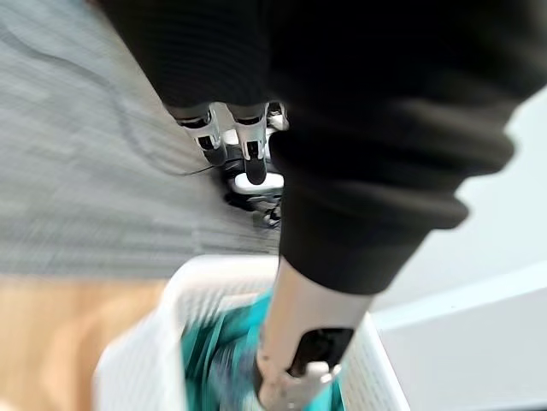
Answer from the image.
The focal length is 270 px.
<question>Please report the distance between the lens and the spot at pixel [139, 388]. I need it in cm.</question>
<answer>approx. 16.1 cm</answer>
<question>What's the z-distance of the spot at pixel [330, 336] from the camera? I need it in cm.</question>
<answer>approx. 8.1 cm</answer>
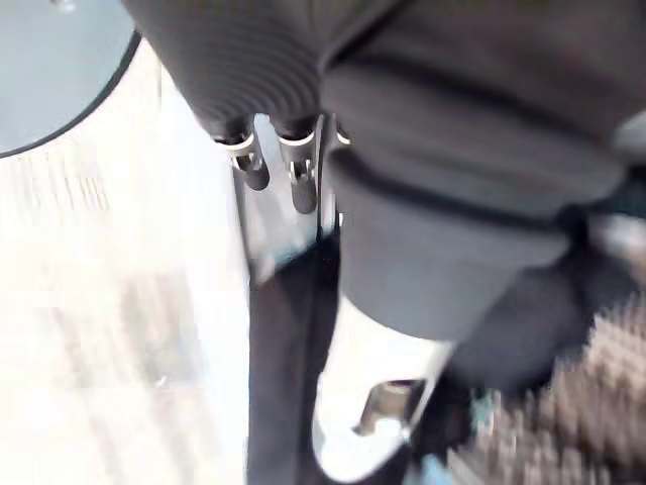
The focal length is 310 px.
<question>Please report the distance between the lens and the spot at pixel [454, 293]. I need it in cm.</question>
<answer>approx. 6.0 cm</answer>
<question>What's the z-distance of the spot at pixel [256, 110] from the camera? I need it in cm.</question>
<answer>approx. 7.7 cm</answer>
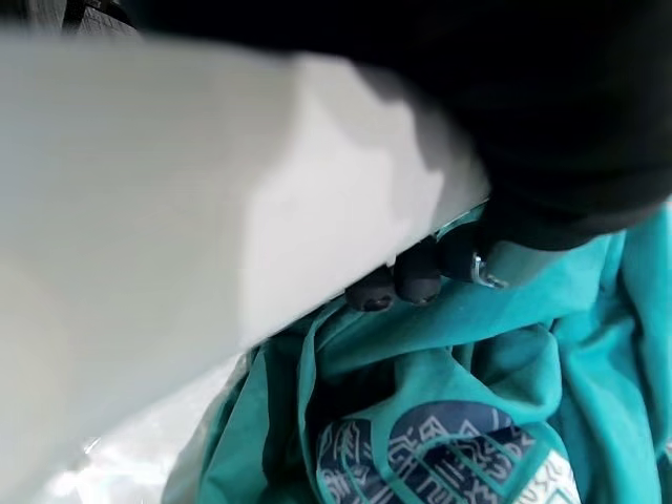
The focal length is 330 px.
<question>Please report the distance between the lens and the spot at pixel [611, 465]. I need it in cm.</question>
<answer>approx. 10.7 cm</answer>
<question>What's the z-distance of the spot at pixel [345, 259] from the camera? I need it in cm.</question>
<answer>approx. 6.2 cm</answer>
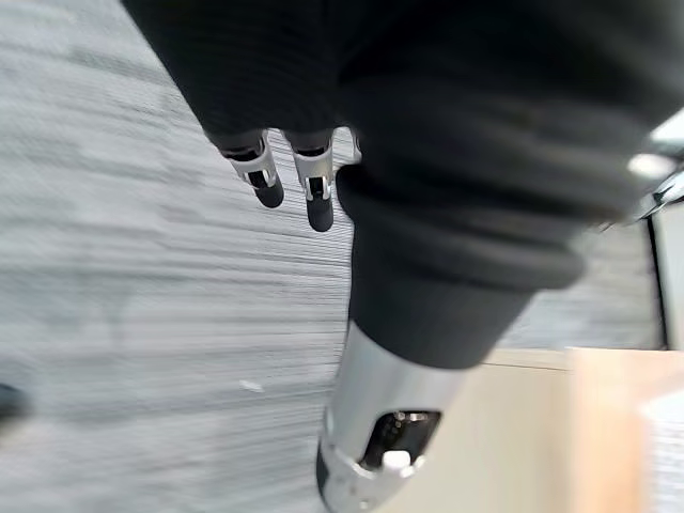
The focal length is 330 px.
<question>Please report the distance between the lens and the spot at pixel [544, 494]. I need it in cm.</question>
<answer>approx. 30.8 cm</answer>
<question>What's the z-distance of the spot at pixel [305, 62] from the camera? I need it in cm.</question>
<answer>approx. 6.5 cm</answer>
